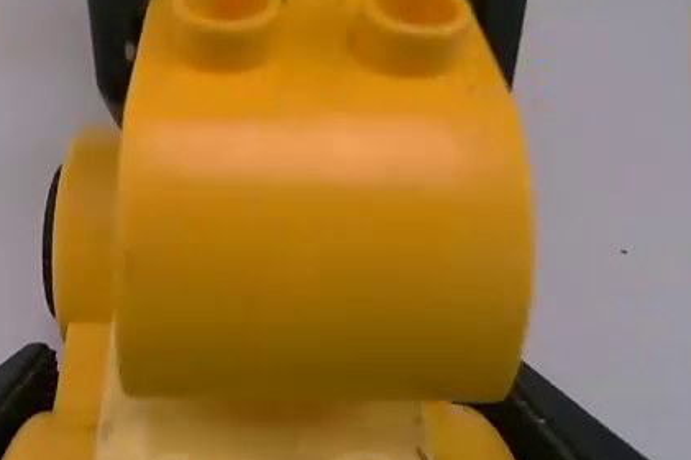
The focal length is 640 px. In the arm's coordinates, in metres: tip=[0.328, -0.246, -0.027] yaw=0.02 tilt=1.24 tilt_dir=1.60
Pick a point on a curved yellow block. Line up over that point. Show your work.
Curved yellow block: at (325, 257)
Where the gripper would land: (258, 376)
Offset right in the picture ≈ 0.007 m
Offset up in the picture ≈ -0.013 m (measured in the arm's xy plane; from this camera angle, the point appears above the landing spot)
Picture right, in the arm's axes = (cos(yaw), sin(yaw)) = (cos(0.02), sin(0.02)) = (1.000, 0.020)
Picture up, in the arm's axes = (-sin(yaw), cos(yaw)) = (-0.020, 1.000)
Move = offset right × picture right + offset up × picture up = 0.007 × (1.000, 0.020) + (-0.013) × (-0.020, 1.000) = (0.007, -0.013) m
Target = tip + move = (0.328, -0.246) + (0.007, -0.013) = (0.335, -0.259) m
Length of the move = √(0.007² + (-0.013)²) = 0.015 m
Lined up before the move (within 0.02 m)? 0.015 < 0.02, so yes
